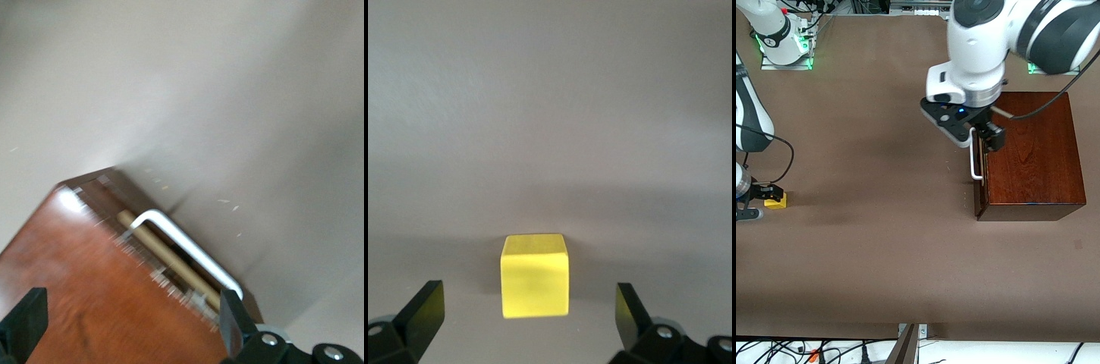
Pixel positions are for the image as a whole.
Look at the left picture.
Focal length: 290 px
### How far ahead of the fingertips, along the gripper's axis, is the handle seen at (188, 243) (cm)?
19.1 centimetres

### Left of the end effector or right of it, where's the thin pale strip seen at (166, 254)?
right

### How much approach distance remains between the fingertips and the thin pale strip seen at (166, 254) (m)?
0.196 metres

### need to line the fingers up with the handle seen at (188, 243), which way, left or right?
right

